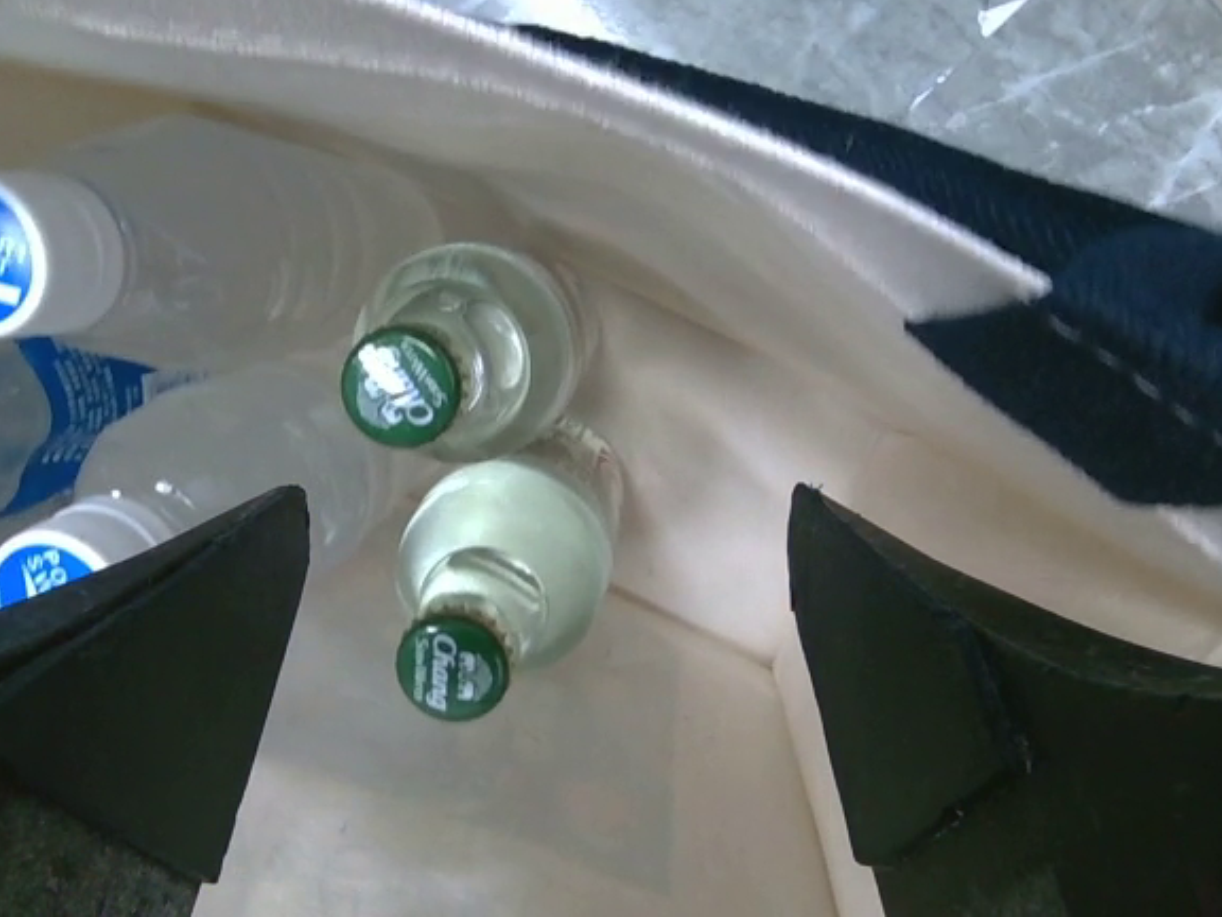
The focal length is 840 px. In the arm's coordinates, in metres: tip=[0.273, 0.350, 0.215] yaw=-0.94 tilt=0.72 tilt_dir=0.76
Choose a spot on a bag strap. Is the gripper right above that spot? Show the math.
Bag strap: at (1114, 366)
Where the gripper would land: (621, 370)
Gap right in the image ≈ 0.067 m
Gap up in the image ≈ 0.033 m
Image right, in the arm's axes = (cos(yaw), sin(yaw)) = (cos(-0.94), sin(-0.94)) = (0.590, -0.808)
Image up, in the arm's axes = (-sin(yaw), cos(yaw)) = (0.808, 0.590)
Move = gap right × image right + gap up × image up = 0.067 × (0.590, -0.808) + 0.033 × (0.808, 0.590) = (0.066, -0.035) m
New position = tip + move = (0.273, 0.350) + (0.066, -0.035) = (0.339, 0.315) m
Distance to move = √(0.066² + (-0.035)²) = 0.075 m
Lined up (within 0.02 m)? 0.075 ≥ 0.02, so no
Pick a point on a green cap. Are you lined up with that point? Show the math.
Green cap: at (450, 656)
Where the gripper would land: (621, 370)
Gap right in the image ≈ -0.027 m
Gap up in the image ≈ -0.046 m
Image right, in the arm's axes = (cos(yaw), sin(yaw)) = (cos(-0.94), sin(-0.94)) = (0.590, -0.808)
Image up, in the arm's axes = (-sin(yaw), cos(yaw)) = (0.808, 0.590)
Move = gap right × image right + gap up × image up = -0.027 × (0.590, -0.808) + (-0.046) × (0.808, 0.590) = (-0.053, -0.005) m
New position = tip + move = (0.273, 0.350) + (-0.053, -0.005) = (0.220, 0.345) m
Distance to move = √((-0.053)² + (-0.005)²) = 0.053 m
Lined up (within 0.02 m)? 0.053 ≥ 0.02, so no
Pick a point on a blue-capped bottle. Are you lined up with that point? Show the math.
Blue-capped bottle: at (177, 243)
Where the gripper would land: (621, 370)
Gap right in the image ≈ -0.086 m
Gap up in the image ≈ 0.048 m
Image right, in the arm's axes = (cos(yaw), sin(yaw)) = (cos(-0.94), sin(-0.94)) = (0.590, -0.808)
Image up, in the arm's axes = (-sin(yaw), cos(yaw)) = (0.808, 0.590)
Move = gap right × image right + gap up × image up = -0.086 × (0.590, -0.808) + 0.048 × (0.808, 0.590) = (-0.012, 0.098) m
New position = tip + move = (0.273, 0.350) + (-0.012, 0.098) = (0.261, 0.448) m
Distance to move = √((-0.012)² + 0.098²) = 0.099 m
Lined up (within 0.02 m)? 0.099 ≥ 0.02, so no
